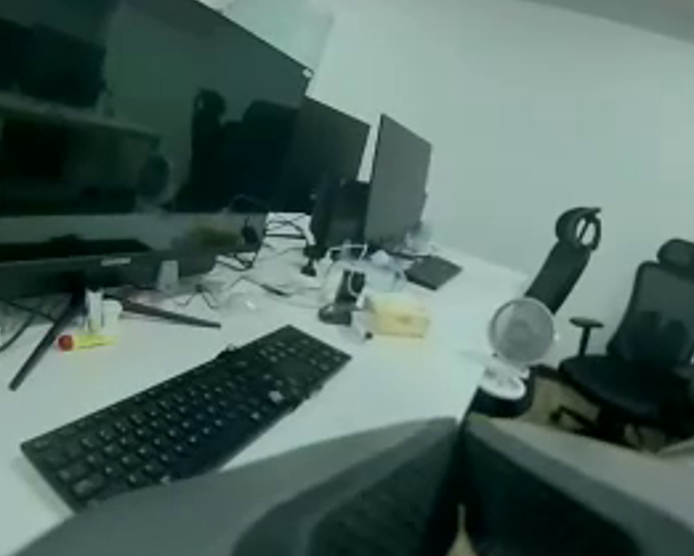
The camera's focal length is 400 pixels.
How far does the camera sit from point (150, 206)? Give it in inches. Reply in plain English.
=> Somewhere near 21.9 inches.
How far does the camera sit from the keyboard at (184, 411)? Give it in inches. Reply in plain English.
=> Somewhere near 17.0 inches.
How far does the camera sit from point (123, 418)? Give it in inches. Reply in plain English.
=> Somewhere near 15.6 inches.
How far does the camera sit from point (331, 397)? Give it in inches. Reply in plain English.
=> Somewhere near 22.5 inches.
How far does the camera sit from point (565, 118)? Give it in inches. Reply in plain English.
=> Somewhere near 88.4 inches.
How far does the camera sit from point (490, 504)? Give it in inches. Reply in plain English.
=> Somewhere near 3.6 inches.
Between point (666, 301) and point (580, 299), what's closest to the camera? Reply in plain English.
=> That's point (666, 301).
